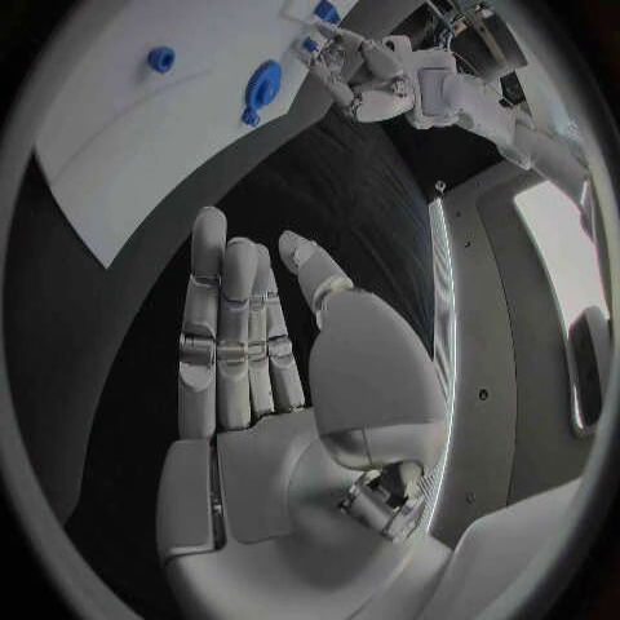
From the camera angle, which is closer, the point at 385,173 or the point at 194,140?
the point at 194,140

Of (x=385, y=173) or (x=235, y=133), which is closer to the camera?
(x=235, y=133)

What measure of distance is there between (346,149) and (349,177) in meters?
0.308

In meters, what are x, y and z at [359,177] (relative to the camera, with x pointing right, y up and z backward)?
(0.442, 0.847, -1.201)

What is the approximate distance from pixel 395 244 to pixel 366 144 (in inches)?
37.62

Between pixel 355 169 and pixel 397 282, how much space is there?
79.3cm

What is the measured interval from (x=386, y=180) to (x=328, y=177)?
888 millimetres

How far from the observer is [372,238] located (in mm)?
1123

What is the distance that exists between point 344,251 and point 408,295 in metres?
0.715

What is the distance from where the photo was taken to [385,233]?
123.1 centimetres

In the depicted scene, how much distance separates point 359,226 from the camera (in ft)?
3.516

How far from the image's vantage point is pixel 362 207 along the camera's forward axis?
1.132m

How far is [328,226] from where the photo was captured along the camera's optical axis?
92.9 centimetres

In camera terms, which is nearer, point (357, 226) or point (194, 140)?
point (194, 140)

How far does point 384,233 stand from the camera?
48.09 inches

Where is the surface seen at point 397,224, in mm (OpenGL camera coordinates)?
(842, 621, -1376)

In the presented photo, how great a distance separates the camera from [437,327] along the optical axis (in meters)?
1.433

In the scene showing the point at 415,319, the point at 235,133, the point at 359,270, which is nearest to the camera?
the point at 235,133

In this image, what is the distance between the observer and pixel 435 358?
1285 millimetres

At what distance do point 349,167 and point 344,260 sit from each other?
71.4 cm

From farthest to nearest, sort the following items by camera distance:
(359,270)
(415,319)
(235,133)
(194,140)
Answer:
1. (415,319)
2. (359,270)
3. (235,133)
4. (194,140)

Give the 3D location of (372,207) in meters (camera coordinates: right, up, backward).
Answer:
(0.531, 0.638, -1.206)

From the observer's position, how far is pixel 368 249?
1.075 m
